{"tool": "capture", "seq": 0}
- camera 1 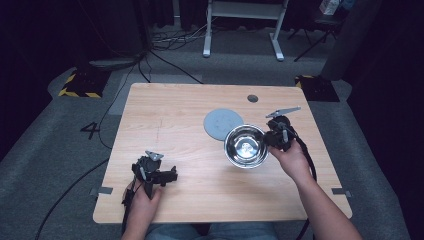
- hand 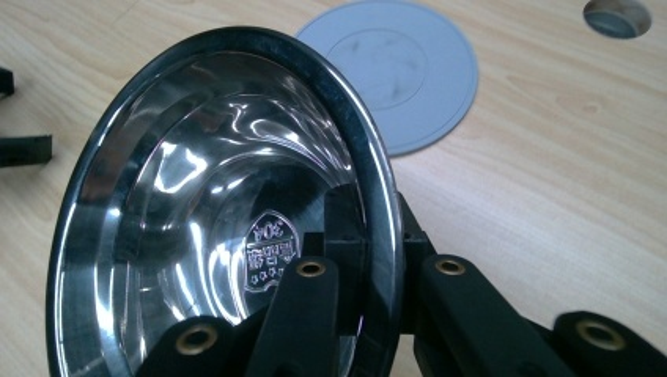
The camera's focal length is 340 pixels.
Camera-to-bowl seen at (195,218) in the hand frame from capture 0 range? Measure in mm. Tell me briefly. Estimated at 169 millimeters.
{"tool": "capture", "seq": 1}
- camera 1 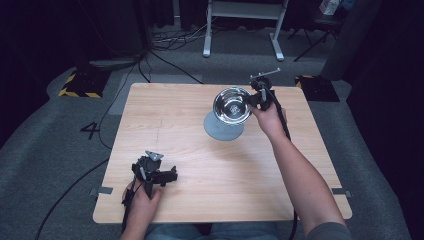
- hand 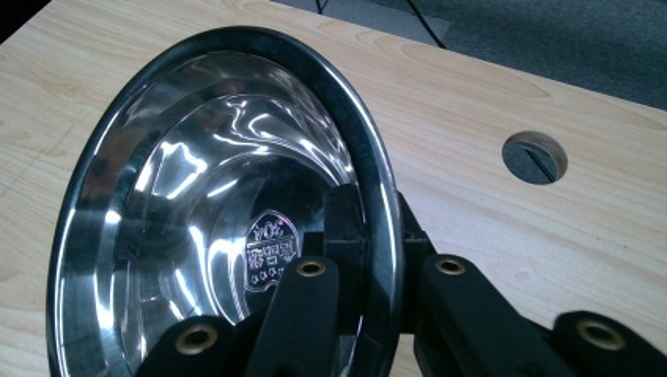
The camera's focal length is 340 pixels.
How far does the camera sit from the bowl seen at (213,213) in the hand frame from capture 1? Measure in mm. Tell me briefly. Approximately 166 millimeters.
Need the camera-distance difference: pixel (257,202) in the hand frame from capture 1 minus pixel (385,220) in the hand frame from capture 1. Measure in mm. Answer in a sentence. That's about 86 millimeters.
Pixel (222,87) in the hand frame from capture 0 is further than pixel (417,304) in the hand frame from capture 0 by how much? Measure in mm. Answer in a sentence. The gap is 63 millimeters.
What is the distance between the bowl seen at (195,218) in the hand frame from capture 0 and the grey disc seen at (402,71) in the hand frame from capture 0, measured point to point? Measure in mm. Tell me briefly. approx 195 millimeters
